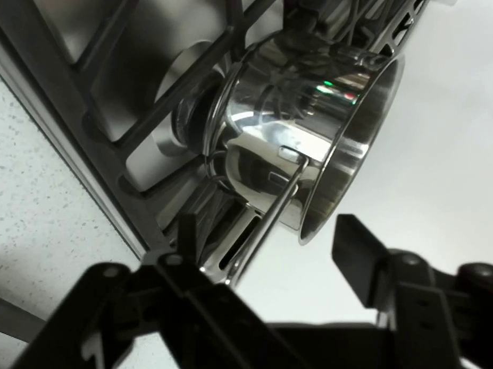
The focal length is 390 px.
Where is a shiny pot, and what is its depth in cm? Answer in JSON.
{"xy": [305, 97], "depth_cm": 28.9}
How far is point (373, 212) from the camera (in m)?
0.602
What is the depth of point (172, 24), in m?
0.343
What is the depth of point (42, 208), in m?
0.280
